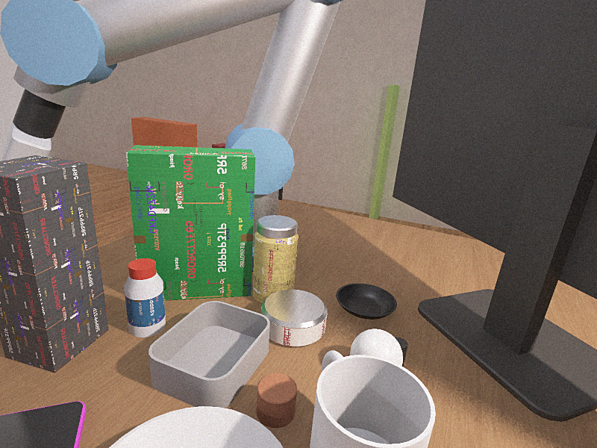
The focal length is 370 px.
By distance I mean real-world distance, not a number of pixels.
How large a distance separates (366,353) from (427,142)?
0.382m

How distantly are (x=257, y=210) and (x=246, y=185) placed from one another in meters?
0.124

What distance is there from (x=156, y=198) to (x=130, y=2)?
0.242 metres

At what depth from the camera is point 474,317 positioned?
0.524m

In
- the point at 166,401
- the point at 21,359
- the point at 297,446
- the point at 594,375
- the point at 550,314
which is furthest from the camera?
the point at 550,314

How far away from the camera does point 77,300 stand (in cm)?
39.9

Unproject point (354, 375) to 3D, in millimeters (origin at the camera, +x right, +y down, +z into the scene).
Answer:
(49, 133, 324)

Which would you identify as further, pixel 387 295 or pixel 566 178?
pixel 387 295

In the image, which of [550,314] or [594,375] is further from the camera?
[550,314]

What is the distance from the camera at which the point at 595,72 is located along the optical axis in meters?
0.379

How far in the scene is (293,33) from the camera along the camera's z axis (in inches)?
20.78

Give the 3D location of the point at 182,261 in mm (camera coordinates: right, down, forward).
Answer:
(-159, 52, 508)

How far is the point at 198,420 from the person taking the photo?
32.4 cm

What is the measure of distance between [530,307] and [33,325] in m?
0.541

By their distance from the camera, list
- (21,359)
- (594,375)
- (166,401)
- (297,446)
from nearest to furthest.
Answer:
(297,446)
(166,401)
(21,359)
(594,375)

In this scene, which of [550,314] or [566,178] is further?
[550,314]

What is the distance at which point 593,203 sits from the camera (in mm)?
389

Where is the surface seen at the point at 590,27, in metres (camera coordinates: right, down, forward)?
(0.301, -0.202, 0.381)

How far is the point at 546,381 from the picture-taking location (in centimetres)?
41.5

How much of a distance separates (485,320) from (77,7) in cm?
63.4

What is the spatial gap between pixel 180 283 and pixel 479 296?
0.456 metres

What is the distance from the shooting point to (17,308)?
36.8 centimetres

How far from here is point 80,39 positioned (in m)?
0.436
